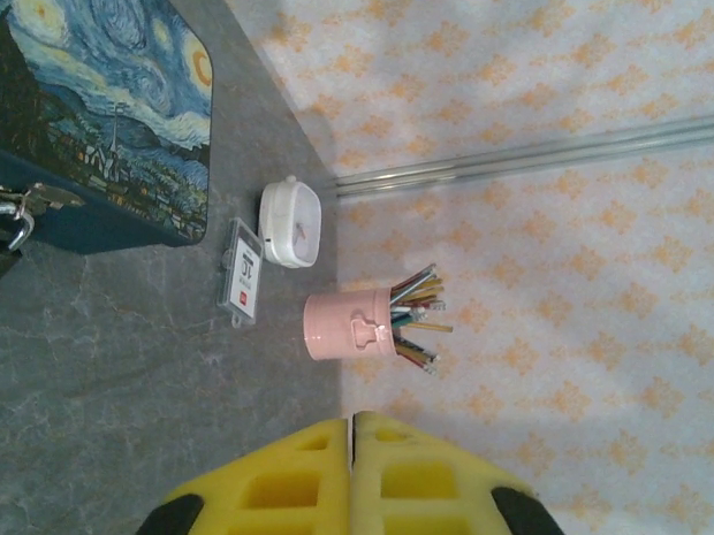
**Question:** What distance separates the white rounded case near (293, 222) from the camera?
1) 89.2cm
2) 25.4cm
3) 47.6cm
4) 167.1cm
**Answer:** 3) 47.6cm

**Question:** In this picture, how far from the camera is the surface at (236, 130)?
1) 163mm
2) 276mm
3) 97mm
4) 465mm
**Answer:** 4) 465mm

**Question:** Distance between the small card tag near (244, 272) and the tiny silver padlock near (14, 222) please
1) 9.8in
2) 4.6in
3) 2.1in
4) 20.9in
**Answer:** 1) 9.8in

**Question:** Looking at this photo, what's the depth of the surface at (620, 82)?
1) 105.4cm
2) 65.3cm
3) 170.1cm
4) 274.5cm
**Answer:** 2) 65.3cm

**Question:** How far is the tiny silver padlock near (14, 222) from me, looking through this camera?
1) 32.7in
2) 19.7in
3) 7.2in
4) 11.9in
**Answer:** 3) 7.2in

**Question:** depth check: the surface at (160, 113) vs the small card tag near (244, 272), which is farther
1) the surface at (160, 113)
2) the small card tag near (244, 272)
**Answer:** 2) the small card tag near (244, 272)

